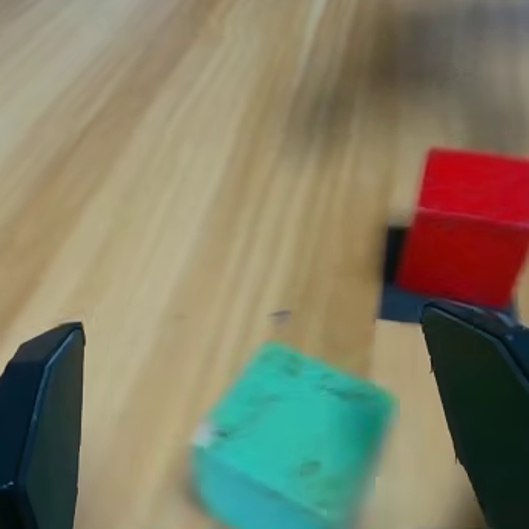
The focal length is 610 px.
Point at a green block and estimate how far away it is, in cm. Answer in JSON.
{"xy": [287, 450], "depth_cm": 14.8}
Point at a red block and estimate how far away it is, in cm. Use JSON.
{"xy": [477, 216], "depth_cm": 20.2}
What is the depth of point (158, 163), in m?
0.308
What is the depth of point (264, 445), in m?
0.149
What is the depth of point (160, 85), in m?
0.365
